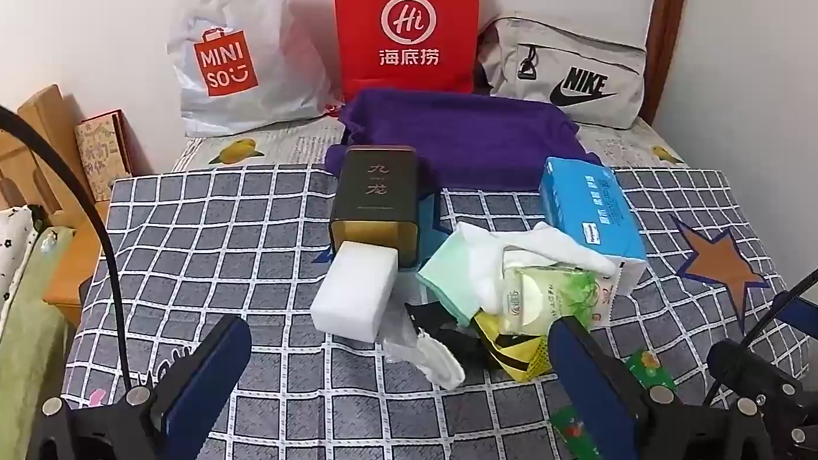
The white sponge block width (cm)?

5.4 centimetres

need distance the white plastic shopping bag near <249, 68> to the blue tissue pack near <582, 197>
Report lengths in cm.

45.6 centimetres

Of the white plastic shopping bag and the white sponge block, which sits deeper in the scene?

The white plastic shopping bag

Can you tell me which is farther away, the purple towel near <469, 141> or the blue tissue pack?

The purple towel

